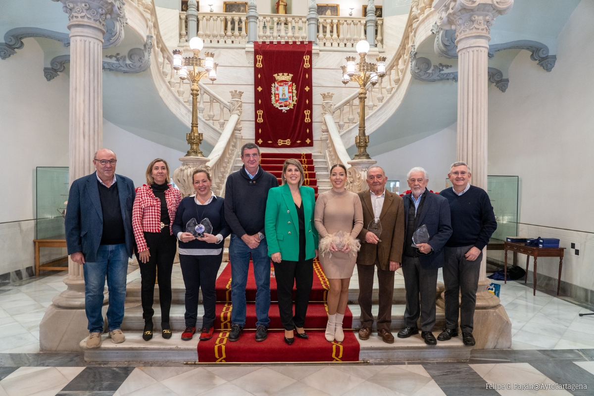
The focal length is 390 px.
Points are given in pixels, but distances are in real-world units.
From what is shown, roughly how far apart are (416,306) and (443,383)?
27.5 inches

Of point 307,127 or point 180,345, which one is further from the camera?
point 307,127

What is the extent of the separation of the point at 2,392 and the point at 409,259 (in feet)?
11.0

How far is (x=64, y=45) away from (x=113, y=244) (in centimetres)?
430

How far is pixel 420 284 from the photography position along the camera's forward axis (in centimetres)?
343

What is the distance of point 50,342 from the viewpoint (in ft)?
11.6

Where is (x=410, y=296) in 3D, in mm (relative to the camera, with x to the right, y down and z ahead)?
(1029, 890, 3510)

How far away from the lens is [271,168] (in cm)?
789

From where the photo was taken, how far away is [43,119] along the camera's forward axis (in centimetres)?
677

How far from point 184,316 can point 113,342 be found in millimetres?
617

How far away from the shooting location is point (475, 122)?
3.86 m

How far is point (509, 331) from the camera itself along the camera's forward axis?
12.1 ft

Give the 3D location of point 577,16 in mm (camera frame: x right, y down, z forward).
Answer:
(3949, -2550, 5445)

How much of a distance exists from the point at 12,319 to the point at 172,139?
5.06 meters

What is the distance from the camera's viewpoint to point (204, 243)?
3.22 metres

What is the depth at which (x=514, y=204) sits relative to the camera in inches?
269

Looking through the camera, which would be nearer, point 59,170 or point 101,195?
point 101,195

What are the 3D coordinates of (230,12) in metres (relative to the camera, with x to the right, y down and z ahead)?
(-1.93, -5.38, 11.23)

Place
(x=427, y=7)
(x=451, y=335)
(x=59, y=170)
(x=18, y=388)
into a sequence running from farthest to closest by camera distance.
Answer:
(x=59, y=170), (x=427, y=7), (x=451, y=335), (x=18, y=388)

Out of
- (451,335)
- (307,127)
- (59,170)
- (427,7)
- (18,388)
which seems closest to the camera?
(18,388)

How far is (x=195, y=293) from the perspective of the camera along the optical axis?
11.0 feet

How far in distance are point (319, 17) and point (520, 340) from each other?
9.37m

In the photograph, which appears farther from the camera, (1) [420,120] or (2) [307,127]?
(2) [307,127]
